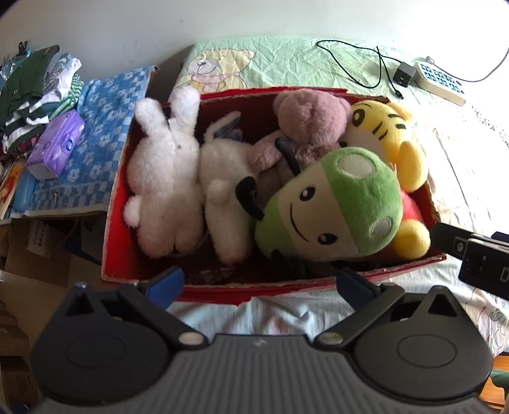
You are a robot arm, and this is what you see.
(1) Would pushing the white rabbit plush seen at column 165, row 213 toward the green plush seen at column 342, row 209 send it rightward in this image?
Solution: yes
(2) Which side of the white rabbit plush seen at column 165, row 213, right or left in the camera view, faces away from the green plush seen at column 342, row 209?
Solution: left
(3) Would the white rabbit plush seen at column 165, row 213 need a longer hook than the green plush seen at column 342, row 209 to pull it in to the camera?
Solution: yes
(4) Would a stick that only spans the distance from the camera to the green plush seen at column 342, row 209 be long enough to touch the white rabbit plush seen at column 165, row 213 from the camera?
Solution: no
